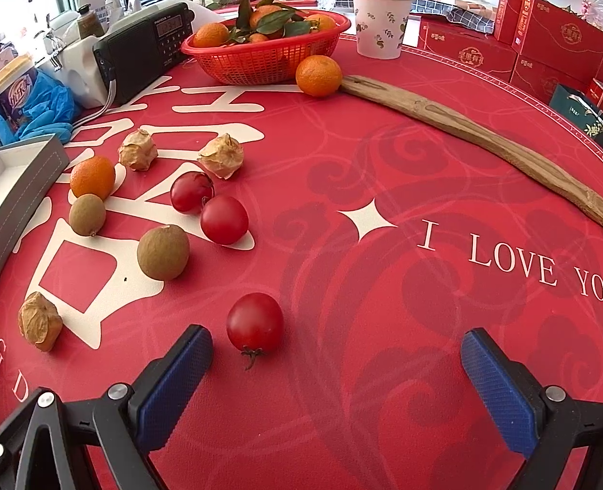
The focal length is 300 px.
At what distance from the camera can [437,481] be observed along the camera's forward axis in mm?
76

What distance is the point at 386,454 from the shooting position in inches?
3.37

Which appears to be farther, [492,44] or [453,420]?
[492,44]

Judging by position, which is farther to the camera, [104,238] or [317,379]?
[104,238]

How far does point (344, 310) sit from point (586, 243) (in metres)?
0.16

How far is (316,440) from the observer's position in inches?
3.62

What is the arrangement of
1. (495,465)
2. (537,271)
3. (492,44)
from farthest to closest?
(492,44) > (537,271) > (495,465)

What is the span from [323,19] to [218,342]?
0.27m

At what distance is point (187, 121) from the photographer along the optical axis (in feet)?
0.74

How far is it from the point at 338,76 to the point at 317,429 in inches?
9.16

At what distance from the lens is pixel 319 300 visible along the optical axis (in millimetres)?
125

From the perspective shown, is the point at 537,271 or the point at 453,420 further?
the point at 537,271

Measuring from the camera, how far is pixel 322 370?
10.8cm

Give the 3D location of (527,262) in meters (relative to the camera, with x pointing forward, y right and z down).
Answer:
(0.123, 0.118, 0.010)

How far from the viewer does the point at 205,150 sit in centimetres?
16.0

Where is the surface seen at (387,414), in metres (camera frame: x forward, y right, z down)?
(0.095, 0.030, 0.063)

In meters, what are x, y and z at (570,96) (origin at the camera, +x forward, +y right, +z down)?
(0.648, 0.961, -0.556)

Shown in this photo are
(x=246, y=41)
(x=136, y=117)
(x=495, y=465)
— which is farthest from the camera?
(x=136, y=117)

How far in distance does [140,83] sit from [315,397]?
1.216 ft

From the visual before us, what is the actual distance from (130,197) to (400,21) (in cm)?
30.7

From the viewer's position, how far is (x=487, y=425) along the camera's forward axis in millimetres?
84

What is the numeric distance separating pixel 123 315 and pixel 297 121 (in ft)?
0.56

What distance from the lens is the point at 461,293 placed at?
119 millimetres
